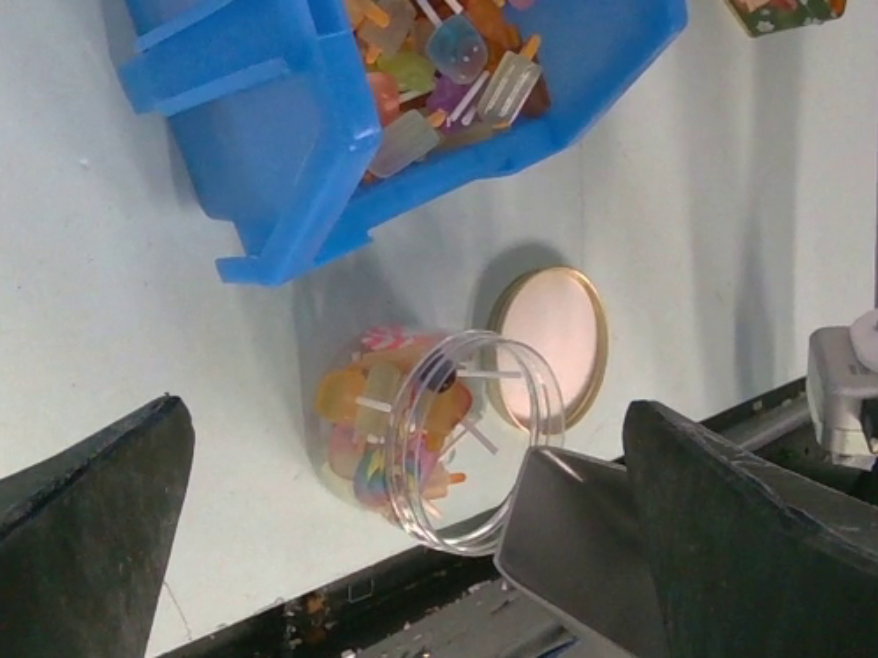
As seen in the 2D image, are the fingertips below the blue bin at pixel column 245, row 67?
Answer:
Yes
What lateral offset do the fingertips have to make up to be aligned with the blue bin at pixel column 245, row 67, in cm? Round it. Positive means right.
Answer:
-4
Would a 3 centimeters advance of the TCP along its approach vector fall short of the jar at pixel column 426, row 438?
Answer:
Yes
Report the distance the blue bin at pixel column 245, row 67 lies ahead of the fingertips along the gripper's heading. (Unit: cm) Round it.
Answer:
8
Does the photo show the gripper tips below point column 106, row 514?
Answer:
No
